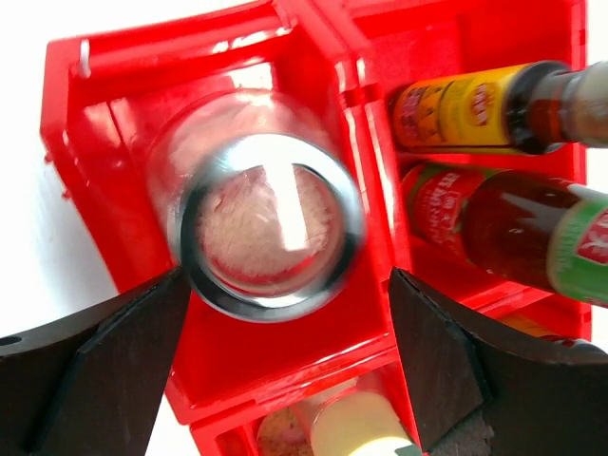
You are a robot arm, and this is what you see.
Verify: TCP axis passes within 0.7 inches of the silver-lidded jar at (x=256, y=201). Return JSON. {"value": false}
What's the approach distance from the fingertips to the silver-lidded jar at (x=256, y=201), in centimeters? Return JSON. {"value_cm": 0.6}
